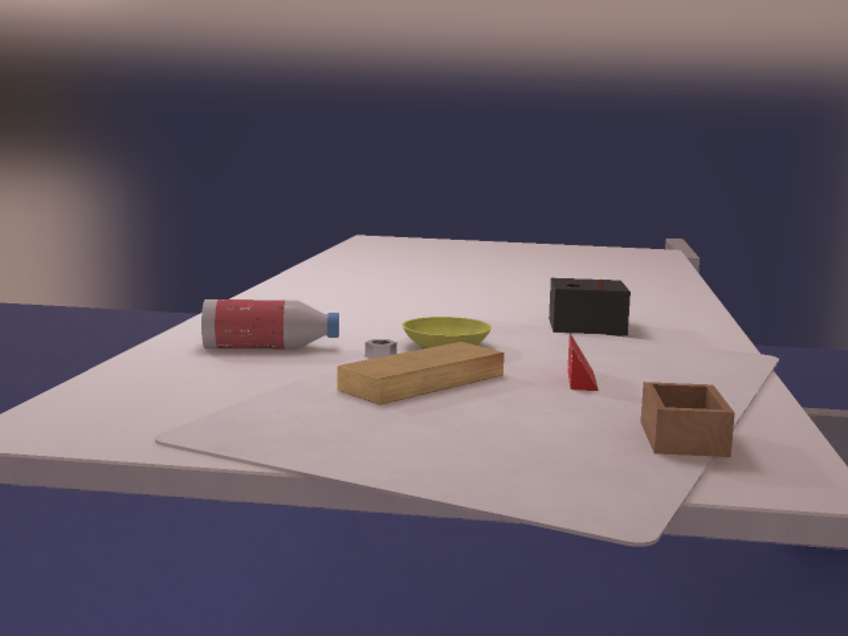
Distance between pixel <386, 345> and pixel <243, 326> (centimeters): 16.8cm
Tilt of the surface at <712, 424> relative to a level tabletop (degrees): 90 deg
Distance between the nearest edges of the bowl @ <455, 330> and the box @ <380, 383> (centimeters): 2.7cm
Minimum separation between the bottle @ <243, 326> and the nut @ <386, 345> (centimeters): 4.4cm
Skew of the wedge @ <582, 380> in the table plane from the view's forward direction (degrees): 6 deg
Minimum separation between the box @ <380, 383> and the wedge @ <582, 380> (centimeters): 7.1cm
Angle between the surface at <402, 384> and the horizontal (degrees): 90 deg
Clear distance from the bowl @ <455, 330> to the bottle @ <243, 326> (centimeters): 7.5cm
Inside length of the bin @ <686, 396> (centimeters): 7.3cm
